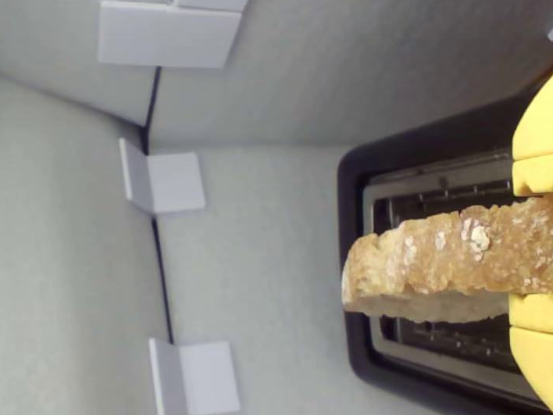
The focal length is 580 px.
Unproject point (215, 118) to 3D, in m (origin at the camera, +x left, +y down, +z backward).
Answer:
(0.068, -0.101, -0.653)

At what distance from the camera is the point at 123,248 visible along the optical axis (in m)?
0.56

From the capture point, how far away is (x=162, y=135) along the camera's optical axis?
0.67 meters

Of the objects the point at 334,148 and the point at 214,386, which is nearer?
the point at 214,386

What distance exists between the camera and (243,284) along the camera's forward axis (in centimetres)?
63.4

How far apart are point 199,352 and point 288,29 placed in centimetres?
32.8

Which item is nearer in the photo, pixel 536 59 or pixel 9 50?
pixel 9 50

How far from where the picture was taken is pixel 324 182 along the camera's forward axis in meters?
0.72

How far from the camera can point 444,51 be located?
62.4 centimetres

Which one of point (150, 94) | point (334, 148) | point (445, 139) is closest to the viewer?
point (445, 139)

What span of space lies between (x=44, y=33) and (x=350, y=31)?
0.28m

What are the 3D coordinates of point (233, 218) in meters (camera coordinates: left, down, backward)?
(0.048, 0.012, -0.668)

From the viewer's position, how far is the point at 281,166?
718mm

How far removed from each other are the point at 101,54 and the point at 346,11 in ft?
0.74

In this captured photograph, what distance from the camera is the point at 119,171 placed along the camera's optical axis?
605 mm

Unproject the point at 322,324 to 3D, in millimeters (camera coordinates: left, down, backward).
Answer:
(-51, 129, -637)

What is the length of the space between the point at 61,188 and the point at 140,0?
0.18 m

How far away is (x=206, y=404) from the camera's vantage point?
1.844 ft

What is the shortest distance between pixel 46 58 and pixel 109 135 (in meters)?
0.11

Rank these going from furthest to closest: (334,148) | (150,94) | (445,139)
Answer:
(334,148) > (150,94) > (445,139)

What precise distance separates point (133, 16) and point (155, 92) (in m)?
0.11

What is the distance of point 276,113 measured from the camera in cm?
66.7
